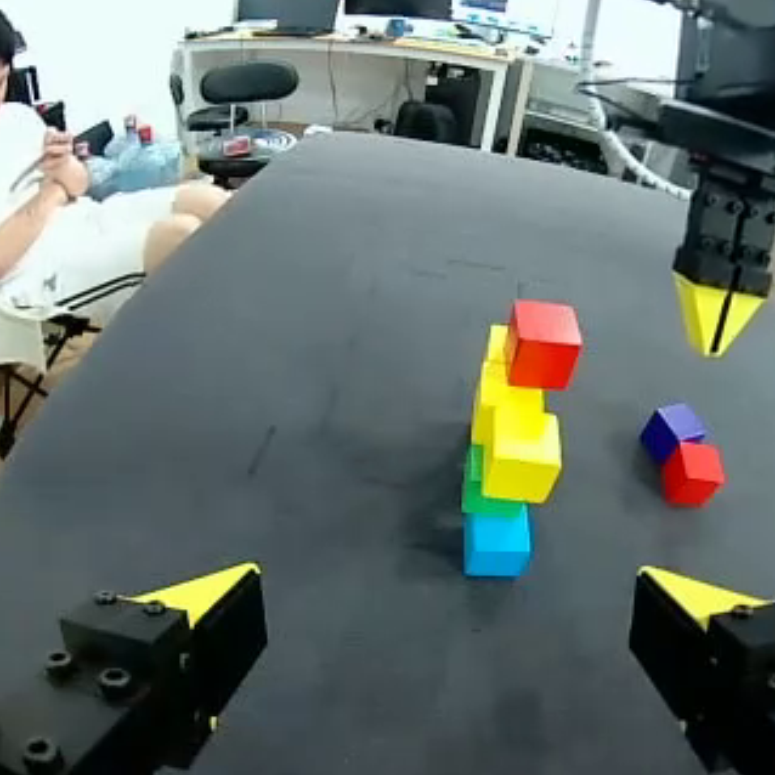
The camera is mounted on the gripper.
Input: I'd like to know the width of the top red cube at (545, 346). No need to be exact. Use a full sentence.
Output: The true width of the top red cube at (545, 346) is 3 cm.
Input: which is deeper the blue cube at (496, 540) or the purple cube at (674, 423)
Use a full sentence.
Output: Comparing how far the blue cube at (496, 540) and the purple cube at (674, 423) are from the camera, the farther is the purple cube.
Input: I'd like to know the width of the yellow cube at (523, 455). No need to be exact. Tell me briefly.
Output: The yellow cube at (523, 455) is approximately 3 cm in width.
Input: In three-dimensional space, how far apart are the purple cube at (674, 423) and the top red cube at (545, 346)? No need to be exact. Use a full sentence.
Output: The segment joining the purple cube at (674, 423) and the top red cube at (545, 346) has a length of 16 cm.
